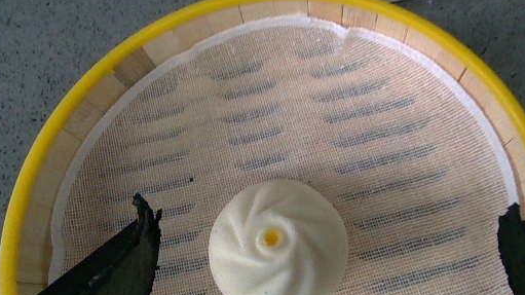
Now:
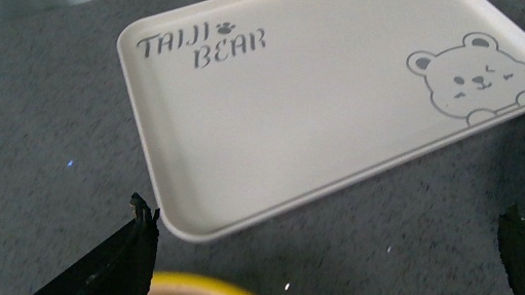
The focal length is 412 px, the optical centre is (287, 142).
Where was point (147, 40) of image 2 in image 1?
out of view
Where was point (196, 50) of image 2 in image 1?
out of view
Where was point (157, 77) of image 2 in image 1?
out of view
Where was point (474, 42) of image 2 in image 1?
out of view
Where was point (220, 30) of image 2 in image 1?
out of view
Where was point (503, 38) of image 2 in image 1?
out of view
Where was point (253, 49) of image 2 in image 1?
out of view
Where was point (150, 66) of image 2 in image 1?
out of view
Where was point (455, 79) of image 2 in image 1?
out of view
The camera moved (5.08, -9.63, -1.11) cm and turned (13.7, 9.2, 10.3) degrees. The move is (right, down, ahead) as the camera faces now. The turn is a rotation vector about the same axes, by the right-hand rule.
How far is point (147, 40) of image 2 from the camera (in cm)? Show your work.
Same point in image 1: out of view, so can't triangulate
Depth by eye ≈ 44.3 cm
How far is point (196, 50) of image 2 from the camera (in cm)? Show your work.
Same point in image 1: out of view, so can't triangulate
Depth by eye ≈ 43.2 cm
